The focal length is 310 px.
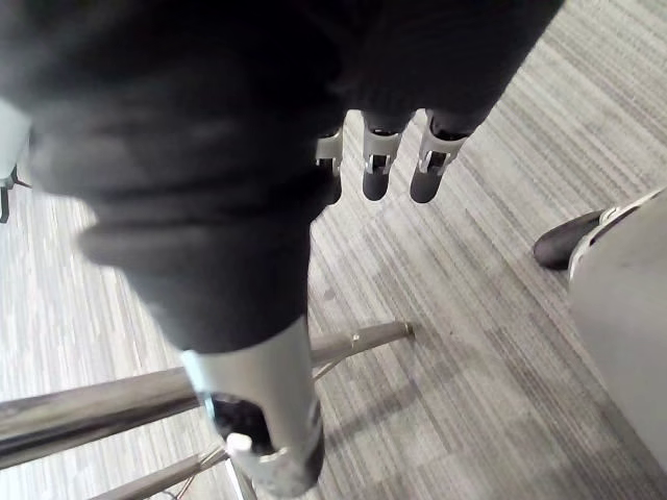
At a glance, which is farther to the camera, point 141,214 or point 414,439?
point 414,439

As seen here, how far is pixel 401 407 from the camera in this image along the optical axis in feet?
2.012

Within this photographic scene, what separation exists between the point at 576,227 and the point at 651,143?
0.176 metres

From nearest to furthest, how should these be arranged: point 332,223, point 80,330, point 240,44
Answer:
point 240,44 → point 332,223 → point 80,330

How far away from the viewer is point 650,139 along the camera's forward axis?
1.508 feet

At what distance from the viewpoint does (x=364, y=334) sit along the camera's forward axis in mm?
487

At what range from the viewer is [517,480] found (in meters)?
0.504

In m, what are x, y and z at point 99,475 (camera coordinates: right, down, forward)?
(-0.846, 0.799, 1.175)

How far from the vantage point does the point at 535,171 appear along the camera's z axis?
0.543 metres

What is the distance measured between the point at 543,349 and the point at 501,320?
72 mm

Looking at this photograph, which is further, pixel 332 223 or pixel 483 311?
pixel 332 223

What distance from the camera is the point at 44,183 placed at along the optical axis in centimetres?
5.6

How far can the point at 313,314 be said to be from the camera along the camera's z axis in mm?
748

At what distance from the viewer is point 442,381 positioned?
58.0 cm

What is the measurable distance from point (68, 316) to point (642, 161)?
194.6cm

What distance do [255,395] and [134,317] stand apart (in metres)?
1.266

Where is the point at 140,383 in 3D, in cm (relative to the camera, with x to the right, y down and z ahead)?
(-13.3, 8.7, 22.8)

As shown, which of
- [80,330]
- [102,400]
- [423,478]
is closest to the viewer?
[102,400]

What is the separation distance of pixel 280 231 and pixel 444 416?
0.623 meters

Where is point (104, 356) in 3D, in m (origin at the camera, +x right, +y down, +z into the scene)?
(-0.861, 0.368, 1.236)

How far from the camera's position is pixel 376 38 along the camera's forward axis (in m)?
0.060

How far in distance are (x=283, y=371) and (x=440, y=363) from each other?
56.8 cm

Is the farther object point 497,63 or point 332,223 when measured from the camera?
point 332,223
